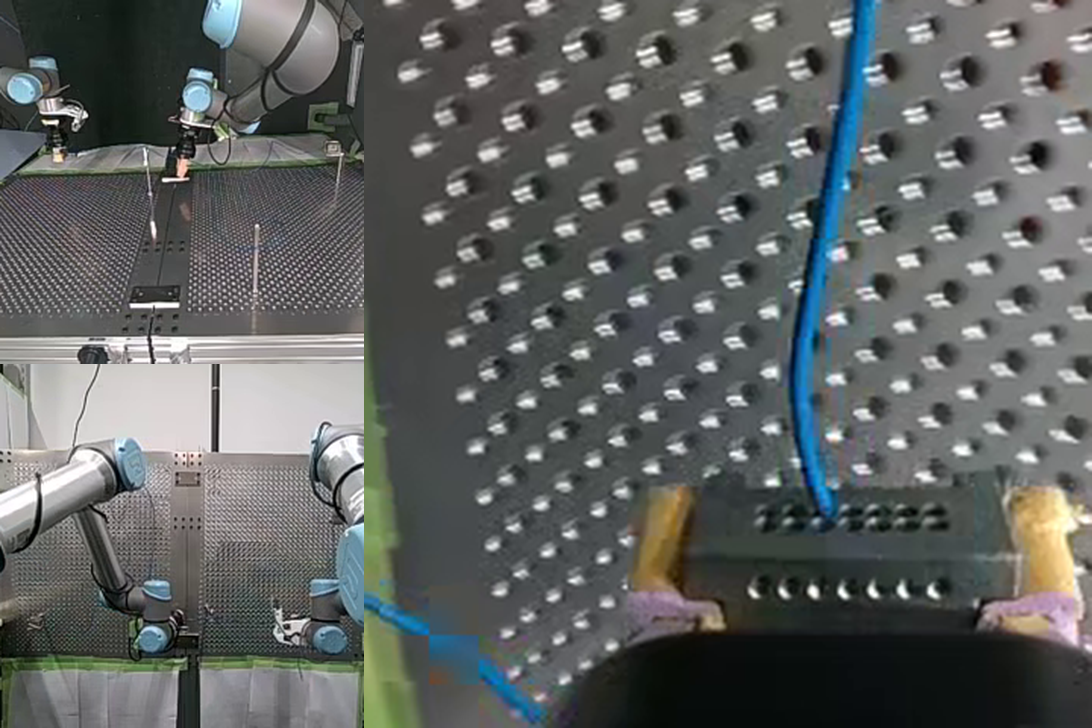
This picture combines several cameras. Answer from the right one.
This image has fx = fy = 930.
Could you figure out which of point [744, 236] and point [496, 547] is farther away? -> Point [496, 547]
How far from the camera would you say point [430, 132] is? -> 27.7 centimeters
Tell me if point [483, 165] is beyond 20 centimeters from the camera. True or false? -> True
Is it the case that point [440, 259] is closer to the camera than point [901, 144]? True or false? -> False
